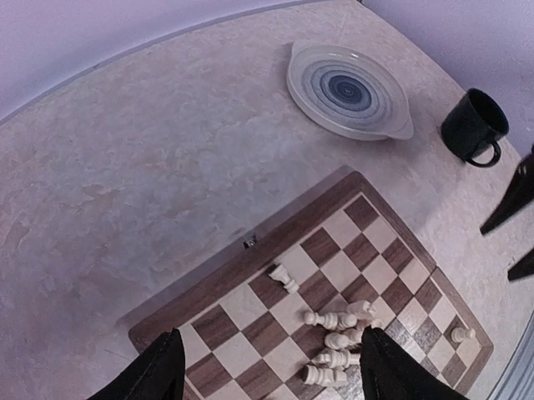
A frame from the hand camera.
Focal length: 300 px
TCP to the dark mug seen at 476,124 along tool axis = 29 cm.
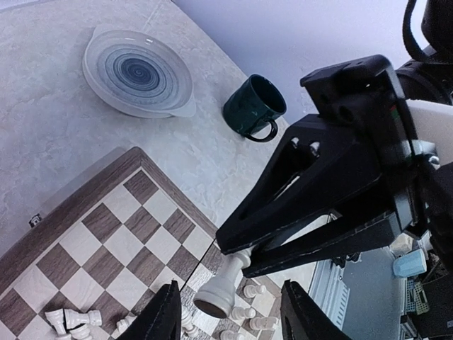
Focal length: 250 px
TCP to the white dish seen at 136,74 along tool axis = 32 cm.
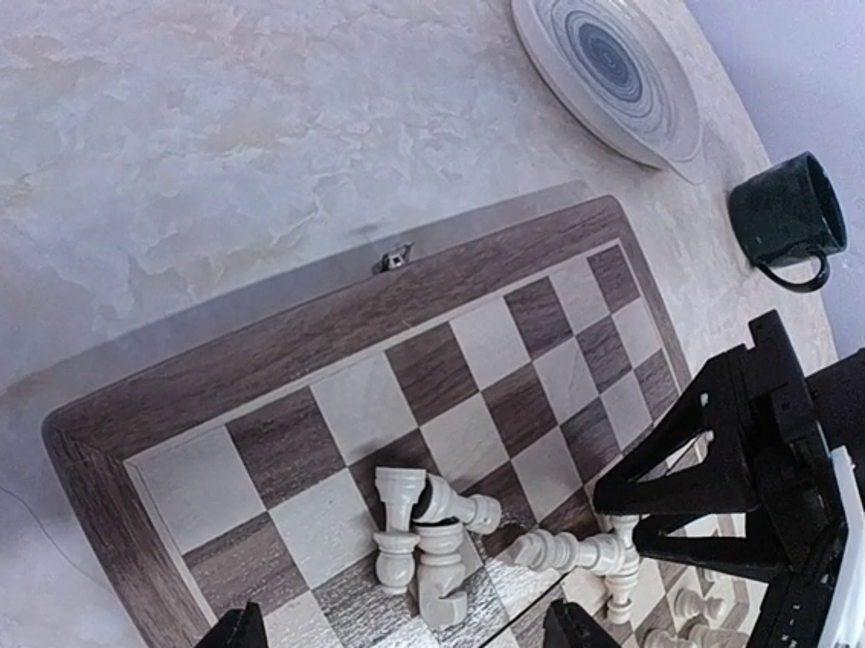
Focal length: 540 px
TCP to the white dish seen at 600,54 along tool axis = 33 cm.
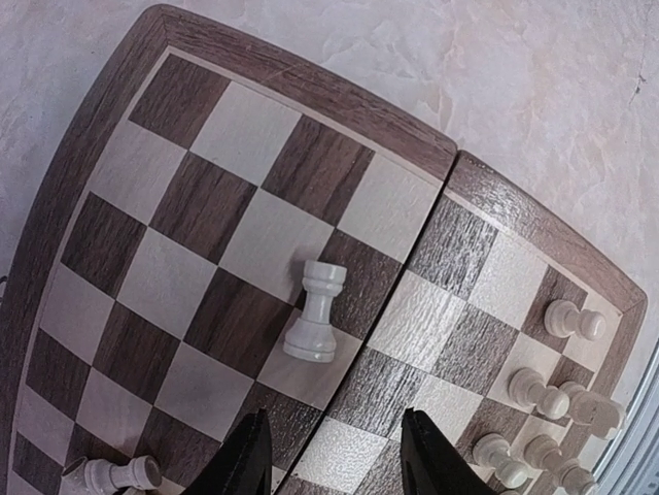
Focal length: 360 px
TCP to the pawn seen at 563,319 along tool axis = 4 cm.
